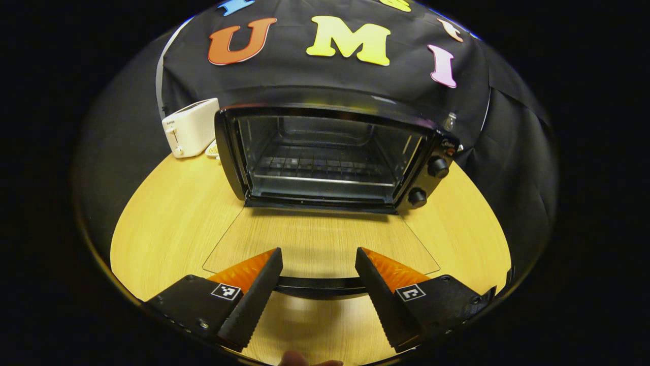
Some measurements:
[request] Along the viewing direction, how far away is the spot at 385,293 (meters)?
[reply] 0.074 m, roughly.
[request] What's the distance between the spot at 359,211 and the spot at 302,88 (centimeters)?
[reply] Straight line: 52.9 cm.
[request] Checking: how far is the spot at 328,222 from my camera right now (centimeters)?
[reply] Estimated at 26.7 cm.
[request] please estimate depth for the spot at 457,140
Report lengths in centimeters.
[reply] I'd estimate 15.6 cm.
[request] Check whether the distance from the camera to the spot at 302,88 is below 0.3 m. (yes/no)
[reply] No.
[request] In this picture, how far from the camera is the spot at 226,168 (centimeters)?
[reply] 20.2 cm from the camera.
